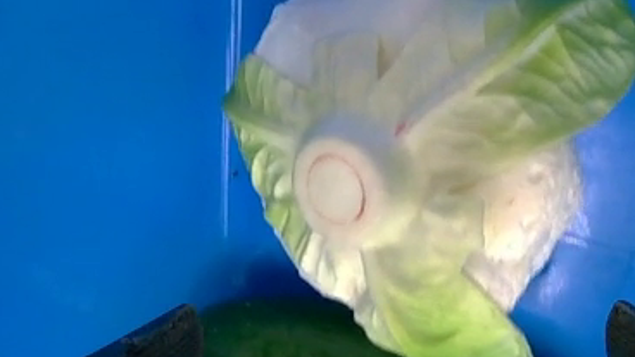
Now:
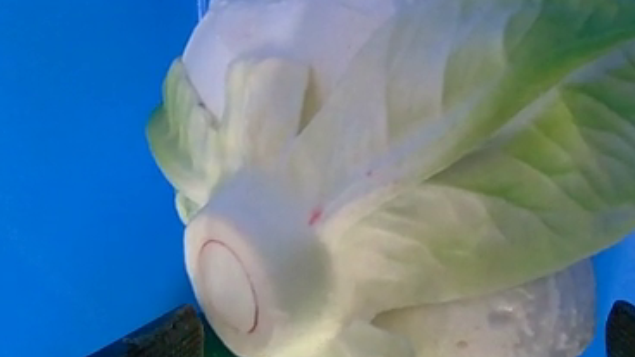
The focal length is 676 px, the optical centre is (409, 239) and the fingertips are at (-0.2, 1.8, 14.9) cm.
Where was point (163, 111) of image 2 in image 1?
[238, 94]
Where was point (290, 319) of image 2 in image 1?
[389, 201]
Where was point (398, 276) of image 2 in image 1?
[461, 161]
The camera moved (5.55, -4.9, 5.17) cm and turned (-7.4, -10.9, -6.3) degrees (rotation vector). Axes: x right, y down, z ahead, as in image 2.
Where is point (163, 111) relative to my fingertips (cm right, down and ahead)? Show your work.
In image 1: (238, 94)
Lens distortion: small
Corrected for the turn = (238, 94) rotated by (7.4, 10.9, 6.3) degrees = (388, -6)
Parallax in x = 388 − 163 = 225 px
Pixels from centre = 388 − 409 = -21 px
Depth = (focal length × move right − pixels from centre × move ahead) / parallax = (676 × 5.55 − (-21) × 5.17) / 225 = (3751.8 − (-108.57)) / 225 = 3860.37 / 225 = 17.2 cm
Right of the camera = (x − centre x) × depth / focal length = (163 − 409) × 17.2 / 676 = -6.3 cm
Down from the camera = (y − centre y) × depth / focal length = (111 − 239) × 17.2 / 676 = -3.3 cm
From the fingertips = (right, down, depth) − fingertips = (-6.3, -3.3, 17.2) − (-0.2, 1.8, 14.9) = (-6.1, -5.1, 2.3) cm
Between the fingers? no
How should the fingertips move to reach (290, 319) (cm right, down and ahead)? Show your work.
In image 1: (389, 201)
Lens distortion: small
Corrected for the turn = (389, 201) rotated by (7.4, 10.9, 6.3) degrees = (529, 116)
Parallax in x = 529 − 290 = 239 px
Pixels from centre = 529 − 409 = 120 px
Depth = (focal length × move right − pixels from centre × move ahead) / parallax = (676 × 5.55 − 120 × 5.17) / 239 = (3751.8 − 620.4) / 239 = 3131.4 / 239 = 13.1 cm
Right of the camera = (x − centre x) × depth / focal length = (290 − 409) × 13.1 / 676 = -2.3 cm
Down from the camera = (y − centre y) × depth / focal length = (319 − 239) × 13.1 / 676 = 1.6 cm
From the fingertips = (right, down, depth) − fingertips = (-2.3, 1.6, 13.1) − (-0.2, 1.8, 14.9) = (-2.1, -0.2, -1.8) cm
Between the fingers? maybe
